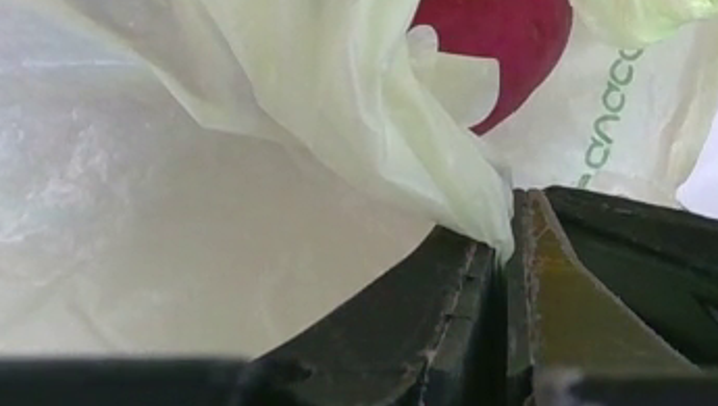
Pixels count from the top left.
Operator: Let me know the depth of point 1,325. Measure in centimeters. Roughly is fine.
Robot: roughly 27 cm
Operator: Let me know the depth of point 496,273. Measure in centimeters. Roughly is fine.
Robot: roughly 11 cm
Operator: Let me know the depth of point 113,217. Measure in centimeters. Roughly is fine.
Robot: roughly 27 cm
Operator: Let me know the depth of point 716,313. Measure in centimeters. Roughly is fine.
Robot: roughly 12 cm
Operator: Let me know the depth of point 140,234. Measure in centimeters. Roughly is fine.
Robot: roughly 27 cm
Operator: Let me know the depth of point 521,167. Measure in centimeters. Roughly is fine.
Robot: roughly 28 cm
